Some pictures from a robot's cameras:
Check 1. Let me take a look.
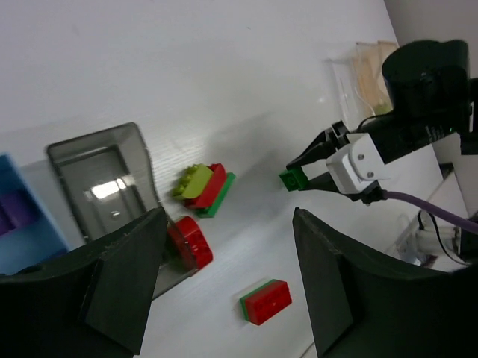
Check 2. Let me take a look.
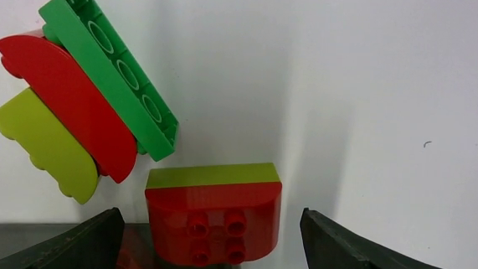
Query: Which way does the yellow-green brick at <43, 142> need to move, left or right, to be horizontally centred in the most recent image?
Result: right
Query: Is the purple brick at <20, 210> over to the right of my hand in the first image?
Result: No
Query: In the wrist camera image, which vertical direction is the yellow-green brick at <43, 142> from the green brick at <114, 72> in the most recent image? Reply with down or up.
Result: down
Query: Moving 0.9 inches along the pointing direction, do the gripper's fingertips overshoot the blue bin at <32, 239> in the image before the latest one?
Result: No
